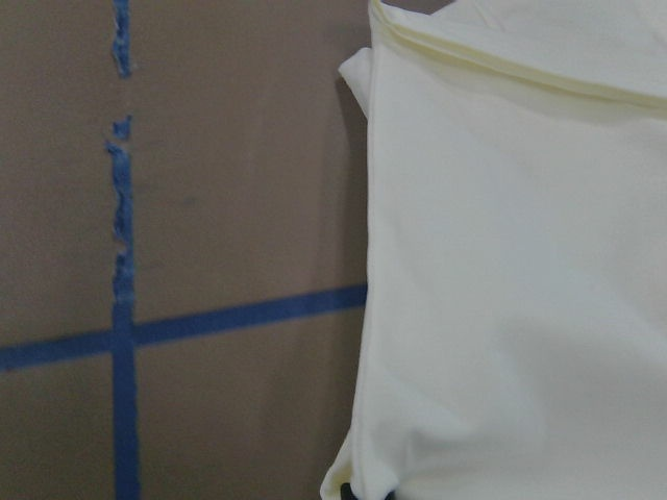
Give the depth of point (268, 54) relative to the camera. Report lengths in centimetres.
26.3
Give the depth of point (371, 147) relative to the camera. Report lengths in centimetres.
21.8
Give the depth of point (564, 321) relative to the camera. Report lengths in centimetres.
19.4
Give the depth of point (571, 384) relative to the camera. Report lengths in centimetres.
19.2
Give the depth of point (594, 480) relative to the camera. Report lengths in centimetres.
18.6
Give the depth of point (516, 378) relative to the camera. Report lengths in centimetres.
18.8
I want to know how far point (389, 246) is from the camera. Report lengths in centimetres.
19.9
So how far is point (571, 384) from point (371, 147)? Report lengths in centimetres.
12.9
